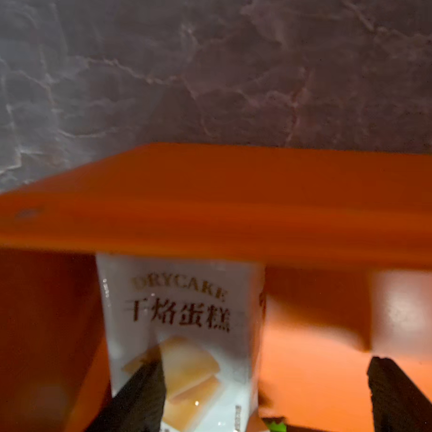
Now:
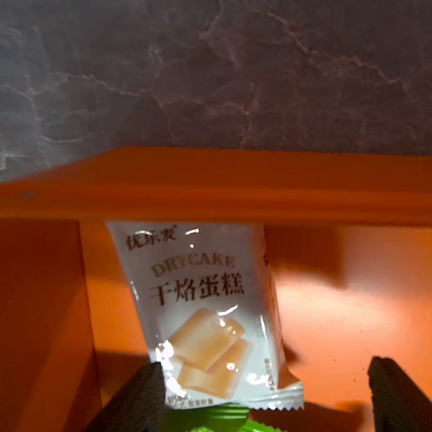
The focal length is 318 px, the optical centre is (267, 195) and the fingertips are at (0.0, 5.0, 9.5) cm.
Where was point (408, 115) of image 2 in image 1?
out of view
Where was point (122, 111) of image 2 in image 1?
[149, 102]
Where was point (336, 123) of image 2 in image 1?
[403, 117]
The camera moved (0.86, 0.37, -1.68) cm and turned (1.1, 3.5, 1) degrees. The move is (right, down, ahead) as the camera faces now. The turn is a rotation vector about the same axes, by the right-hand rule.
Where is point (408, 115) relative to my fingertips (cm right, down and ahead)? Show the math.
In image 1: out of view, so can't triangulate
Depth: about 10.5 cm
Right of the camera: about 4.6 cm
Down from the camera: about -2.5 cm
Offset = (right, down, depth) - fingertips = (4.6, -2.5, 10.5) - (0.0, 5.0, 9.5) = (4.6, -7.5, 1.0) cm
Between the fingers? no
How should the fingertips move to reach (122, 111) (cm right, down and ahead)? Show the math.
In image 1: (149, 102)
Lens distortion: small
With the camera's turn undone = (149, 102) rotated by (-1.1, -3.5, -1) degrees = (125, 109)
Parallax in x = 125 - 122 = 3 px, too small to triangulate
Depth: about 10.7 cm
Right of the camera = (x - centre x) * depth / focal length = (122 - 267) * 10.7 / 318 = -4.9 cm
Down from the camera = (y - centre y) * depth / focal length = (111 - 195) * 10.7 / 318 = -2.8 cm
Offset = (right, down, depth) - fingertips = (-4.9, -2.8, 10.7) - (0.0, 5.0, 9.5) = (-4.9, -7.8, 1.2) cm
Between the fingers? no
